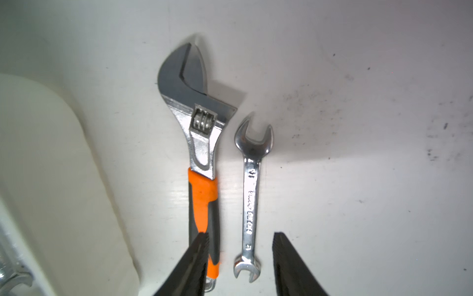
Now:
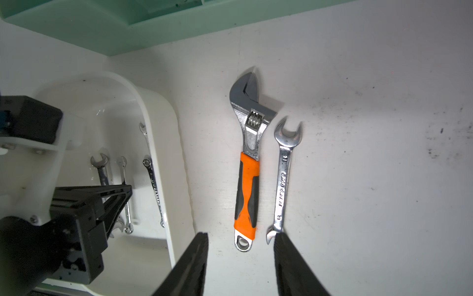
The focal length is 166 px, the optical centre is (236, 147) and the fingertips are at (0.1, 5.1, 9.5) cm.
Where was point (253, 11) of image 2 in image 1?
out of view
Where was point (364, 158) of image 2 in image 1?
[353, 165]
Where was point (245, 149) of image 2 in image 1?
[194, 165]
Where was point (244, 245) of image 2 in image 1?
[206, 283]
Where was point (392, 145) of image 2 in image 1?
[387, 147]
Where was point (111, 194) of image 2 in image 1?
out of view
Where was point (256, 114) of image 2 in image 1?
[205, 112]
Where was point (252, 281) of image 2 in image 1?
out of view
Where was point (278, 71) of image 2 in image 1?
[235, 43]
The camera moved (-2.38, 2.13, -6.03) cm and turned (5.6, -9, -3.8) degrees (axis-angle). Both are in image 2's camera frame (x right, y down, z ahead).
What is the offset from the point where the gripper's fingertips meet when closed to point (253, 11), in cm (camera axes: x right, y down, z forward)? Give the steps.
Match in image 1: out of view, so can't triangulate
Estimated depth ≈ 15.7 cm
Right of the camera ≈ 1.6 cm
Down from the camera ≈ -12.0 cm
From the fingertips = (right, down, depth) − fingertips = (1.6, -12.0, 15.7) − (0.1, 5.1, 9.5) = (1.5, -17.1, 6.2) cm
If I closed now, would that point be between the fingertips? no
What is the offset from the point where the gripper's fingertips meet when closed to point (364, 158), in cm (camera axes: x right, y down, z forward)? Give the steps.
Match in image 1: (353, 165)
Lens distortion: small
Without the rotation = (353, 165) rotated by (-5.6, 9, 3.8) degrees = (398, 195)
Parallax in y = 195 − 158 = 37 px
Pixels from centre = 195 − 147 = 48 px
Depth = (focal length × move down − pixels from centre × move ahead) / parallax = (166 × 2.13 − 48 × (-6.03)) / 37 = (353.58 − (-289.44)) / 37 = 643.02 / 37 = 17.4 cm
Right of the camera = (x − centre x) × depth / focal length = (364 − 236) × 17.4 / 166 = 13.4 cm
Down from the camera = (y − centre y) × depth / focal length = (158 − 147) × 17.4 / 166 = 1.2 cm
From the fingertips = (right, down, depth) − fingertips = (13.4, 1.2, 17.4) − (0.1, 5.1, 9.5) = (13.3, -3.9, 7.9) cm
If I closed now, would that point be between the fingertips? no
